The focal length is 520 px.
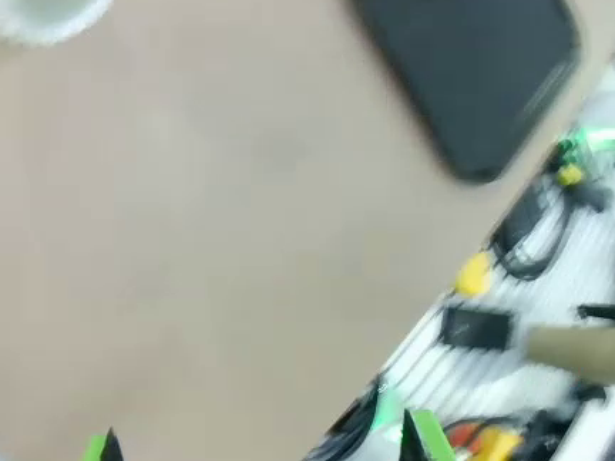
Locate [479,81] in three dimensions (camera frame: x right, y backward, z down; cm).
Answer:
(17.6, -49.6, -15.3)

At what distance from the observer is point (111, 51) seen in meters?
0.33

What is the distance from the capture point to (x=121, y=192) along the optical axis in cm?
33.2

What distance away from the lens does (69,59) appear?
0.31 metres

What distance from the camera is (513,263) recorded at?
74.8 centimetres

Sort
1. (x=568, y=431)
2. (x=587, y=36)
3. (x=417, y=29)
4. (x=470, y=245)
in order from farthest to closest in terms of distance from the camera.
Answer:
(x=568, y=431) > (x=587, y=36) > (x=470, y=245) > (x=417, y=29)

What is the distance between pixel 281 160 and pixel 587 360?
22.55 inches

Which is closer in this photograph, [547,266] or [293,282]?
[293,282]

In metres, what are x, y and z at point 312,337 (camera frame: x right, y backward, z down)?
(0.004, -0.409, 0.086)

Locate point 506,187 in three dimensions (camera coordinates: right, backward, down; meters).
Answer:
(0.213, -0.528, -0.048)

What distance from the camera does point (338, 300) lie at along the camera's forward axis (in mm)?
421

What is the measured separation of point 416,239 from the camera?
0.46 m

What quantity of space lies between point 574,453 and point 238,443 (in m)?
0.72

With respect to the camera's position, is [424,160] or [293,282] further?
[424,160]

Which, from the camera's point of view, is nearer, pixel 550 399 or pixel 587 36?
pixel 587 36

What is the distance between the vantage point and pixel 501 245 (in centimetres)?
72.9

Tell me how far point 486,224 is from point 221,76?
305 mm

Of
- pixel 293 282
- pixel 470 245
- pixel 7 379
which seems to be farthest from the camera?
pixel 470 245

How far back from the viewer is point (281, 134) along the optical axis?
392mm

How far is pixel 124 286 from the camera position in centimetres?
33.3

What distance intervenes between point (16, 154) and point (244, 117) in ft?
0.54

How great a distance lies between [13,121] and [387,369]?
50.7cm

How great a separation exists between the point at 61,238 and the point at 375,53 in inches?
11.79
